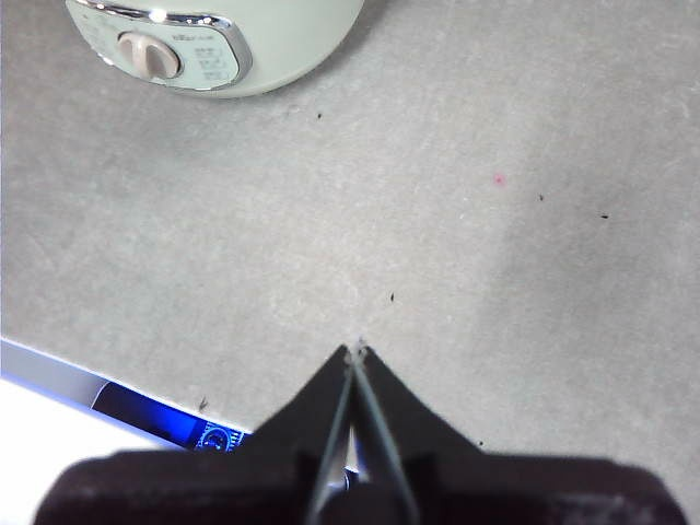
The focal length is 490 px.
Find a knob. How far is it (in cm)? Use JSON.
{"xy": [147, 54], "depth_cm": 32.4}
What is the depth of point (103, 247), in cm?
39.6
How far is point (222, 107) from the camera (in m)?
0.423
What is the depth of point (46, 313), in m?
0.384
